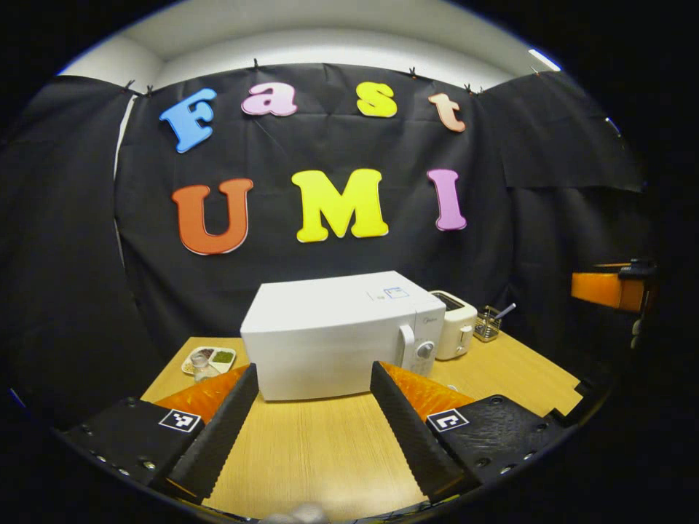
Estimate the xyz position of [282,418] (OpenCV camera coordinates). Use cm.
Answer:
(-12.6, 36.9, 36.2)

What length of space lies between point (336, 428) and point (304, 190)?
0.800 metres

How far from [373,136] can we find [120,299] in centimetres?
119.9

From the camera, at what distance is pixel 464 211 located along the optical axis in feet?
2.976

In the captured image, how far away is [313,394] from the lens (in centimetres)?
41.3

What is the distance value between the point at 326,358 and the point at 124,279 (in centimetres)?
77.7

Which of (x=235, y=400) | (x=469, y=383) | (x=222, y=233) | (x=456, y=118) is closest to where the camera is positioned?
(x=235, y=400)

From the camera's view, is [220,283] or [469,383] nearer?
[469,383]

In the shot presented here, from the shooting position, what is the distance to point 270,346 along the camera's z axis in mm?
356

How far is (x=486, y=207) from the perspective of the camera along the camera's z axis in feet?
2.893

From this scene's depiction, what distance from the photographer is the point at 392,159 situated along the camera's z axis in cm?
85.0

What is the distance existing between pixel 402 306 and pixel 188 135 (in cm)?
95.0

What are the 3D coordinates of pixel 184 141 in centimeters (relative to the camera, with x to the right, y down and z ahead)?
(-58.9, -52.2, 58.9)

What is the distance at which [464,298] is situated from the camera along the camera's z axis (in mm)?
954

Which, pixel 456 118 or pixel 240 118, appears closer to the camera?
pixel 240 118

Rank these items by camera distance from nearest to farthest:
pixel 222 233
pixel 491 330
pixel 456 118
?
pixel 491 330, pixel 222 233, pixel 456 118

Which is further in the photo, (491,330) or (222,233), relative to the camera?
(222,233)

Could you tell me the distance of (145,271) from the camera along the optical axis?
0.603 meters

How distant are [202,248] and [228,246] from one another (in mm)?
97

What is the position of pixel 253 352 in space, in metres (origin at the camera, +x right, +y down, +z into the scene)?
(-0.164, 0.181, 0.352)

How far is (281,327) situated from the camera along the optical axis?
13.99 inches

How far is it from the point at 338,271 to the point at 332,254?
74mm

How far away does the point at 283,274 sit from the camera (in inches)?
31.30
